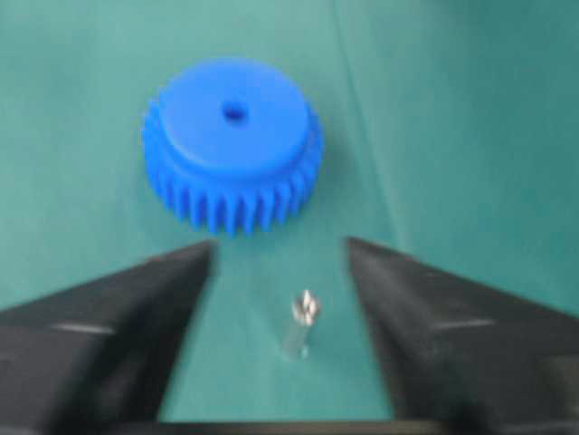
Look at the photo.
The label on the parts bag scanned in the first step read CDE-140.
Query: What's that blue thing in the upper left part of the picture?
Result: It's a blue toothed gear with a hole in the middle.
Query: What's the camera's distance to the spot at pixel (x=152, y=145)?
Result: 0.277 m
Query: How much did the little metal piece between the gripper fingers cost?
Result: I can't tell its price from a photo.
Query: What's the length of the vector from the spot at pixel (x=318, y=138) to the gear seen at (x=231, y=140)?
Result: 0.047 m
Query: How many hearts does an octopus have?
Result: Three hearts
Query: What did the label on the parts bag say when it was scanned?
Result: The label on the parts bag read CDE-140.
Query: Depth to the gear seen at (x=231, y=140), please.
Result: 0.265 m
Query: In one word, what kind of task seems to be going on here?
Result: Assembly
Query: Give the depth of the spot at pixel (x=503, y=217) relative to the camera.
Result: 0.302 m
